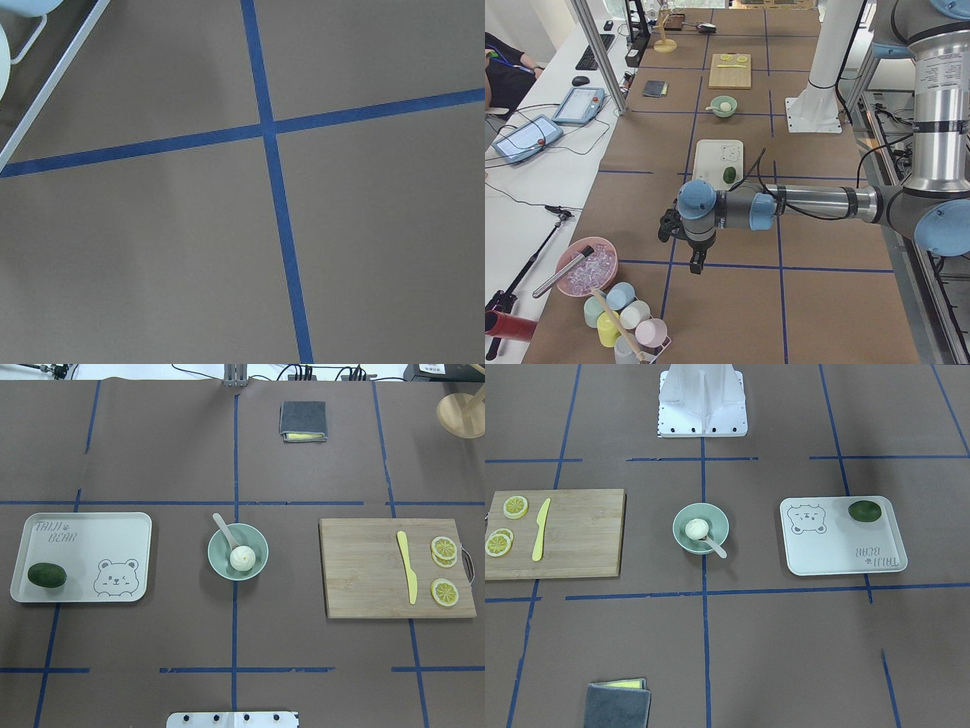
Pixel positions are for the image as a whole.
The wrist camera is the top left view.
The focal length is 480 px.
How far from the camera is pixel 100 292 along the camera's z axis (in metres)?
0.36

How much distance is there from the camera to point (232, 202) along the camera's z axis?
36.9cm

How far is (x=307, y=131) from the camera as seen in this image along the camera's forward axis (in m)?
0.37

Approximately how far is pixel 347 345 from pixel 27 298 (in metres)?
0.24

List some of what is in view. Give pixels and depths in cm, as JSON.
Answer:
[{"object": "cup rack", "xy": [32, 114], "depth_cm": 36.1}]

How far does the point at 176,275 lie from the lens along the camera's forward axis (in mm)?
364

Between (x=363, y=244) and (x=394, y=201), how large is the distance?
0.135ft

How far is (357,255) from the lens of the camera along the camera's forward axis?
1.208 ft

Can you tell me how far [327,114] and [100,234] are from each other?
0.643 ft

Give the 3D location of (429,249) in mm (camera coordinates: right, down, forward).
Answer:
(143, 51, 370)

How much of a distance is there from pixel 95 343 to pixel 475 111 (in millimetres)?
340

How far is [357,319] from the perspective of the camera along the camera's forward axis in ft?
1.20

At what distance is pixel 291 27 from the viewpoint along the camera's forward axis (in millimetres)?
377

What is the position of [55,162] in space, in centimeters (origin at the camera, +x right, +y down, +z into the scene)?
(-14.2, -1.5, 36.7)

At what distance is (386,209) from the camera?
1.216ft
